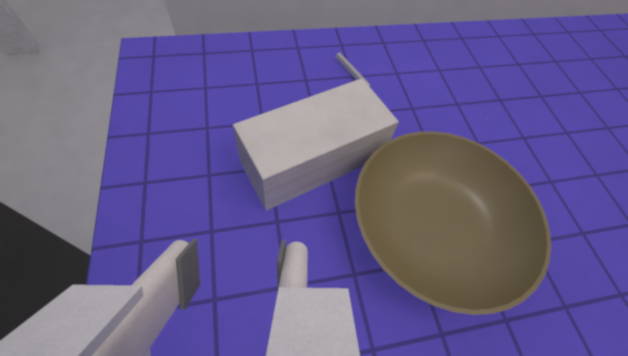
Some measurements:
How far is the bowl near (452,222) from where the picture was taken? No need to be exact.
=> roughly 27 cm
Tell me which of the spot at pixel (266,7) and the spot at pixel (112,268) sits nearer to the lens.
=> the spot at pixel (112,268)
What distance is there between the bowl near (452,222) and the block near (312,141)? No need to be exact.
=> roughly 14 cm
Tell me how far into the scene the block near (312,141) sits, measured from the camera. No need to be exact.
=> roughly 24 cm
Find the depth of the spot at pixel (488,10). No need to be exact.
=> roughly 82 cm
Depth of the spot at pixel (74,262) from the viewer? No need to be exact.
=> roughly 79 cm
